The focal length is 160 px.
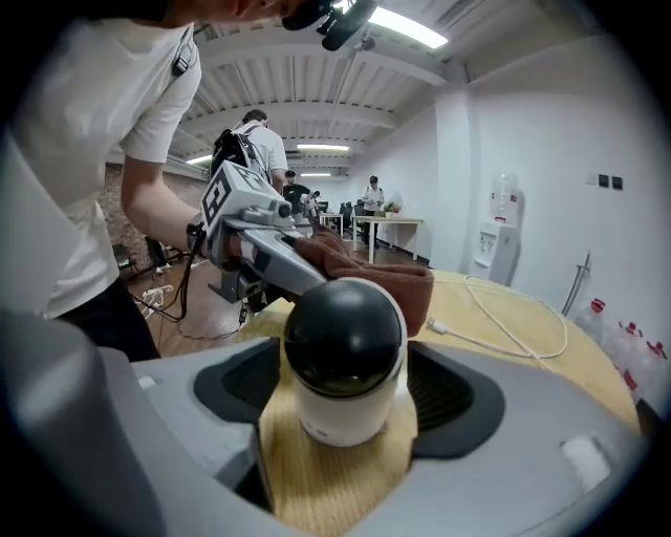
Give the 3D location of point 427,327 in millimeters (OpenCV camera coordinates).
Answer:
(124, 86, 201)

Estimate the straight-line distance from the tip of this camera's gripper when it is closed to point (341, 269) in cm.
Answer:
5.5

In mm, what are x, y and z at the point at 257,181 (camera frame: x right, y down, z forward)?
(-102, -105, 172)

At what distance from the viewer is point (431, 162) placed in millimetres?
1927

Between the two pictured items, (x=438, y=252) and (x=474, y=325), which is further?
(x=438, y=252)

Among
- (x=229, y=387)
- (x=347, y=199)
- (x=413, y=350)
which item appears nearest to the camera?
(x=229, y=387)

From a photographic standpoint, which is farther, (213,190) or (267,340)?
(213,190)

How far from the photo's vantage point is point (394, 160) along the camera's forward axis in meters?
2.808

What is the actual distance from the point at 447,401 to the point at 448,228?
2.082 meters

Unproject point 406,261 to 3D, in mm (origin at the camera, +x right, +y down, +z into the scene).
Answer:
(1124, -86, 2575)

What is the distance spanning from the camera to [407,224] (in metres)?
2.813

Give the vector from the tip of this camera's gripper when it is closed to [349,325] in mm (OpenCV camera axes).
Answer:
(13, -21, -21)

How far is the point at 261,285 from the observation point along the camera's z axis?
174mm

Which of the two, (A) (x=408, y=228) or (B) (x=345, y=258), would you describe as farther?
(A) (x=408, y=228)

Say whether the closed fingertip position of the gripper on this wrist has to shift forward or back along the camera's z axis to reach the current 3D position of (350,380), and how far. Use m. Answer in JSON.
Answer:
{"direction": "back", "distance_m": 0.026}

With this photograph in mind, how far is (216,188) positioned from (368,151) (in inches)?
192.62

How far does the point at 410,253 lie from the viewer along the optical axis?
283.4 cm

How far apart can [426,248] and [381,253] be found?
928 millimetres

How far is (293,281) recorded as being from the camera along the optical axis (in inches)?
5.06

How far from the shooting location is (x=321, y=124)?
2.938m

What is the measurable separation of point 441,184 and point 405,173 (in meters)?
1.177

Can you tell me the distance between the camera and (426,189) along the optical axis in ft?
7.118

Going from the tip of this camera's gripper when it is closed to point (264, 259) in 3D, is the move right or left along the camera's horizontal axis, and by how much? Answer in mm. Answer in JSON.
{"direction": "left", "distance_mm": 58}

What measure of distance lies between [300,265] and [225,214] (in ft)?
0.315

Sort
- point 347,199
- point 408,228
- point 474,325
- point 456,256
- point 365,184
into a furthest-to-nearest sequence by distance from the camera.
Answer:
1. point 347,199
2. point 365,184
3. point 408,228
4. point 456,256
5. point 474,325

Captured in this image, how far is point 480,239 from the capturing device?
1206 mm

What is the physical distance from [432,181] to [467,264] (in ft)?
4.337
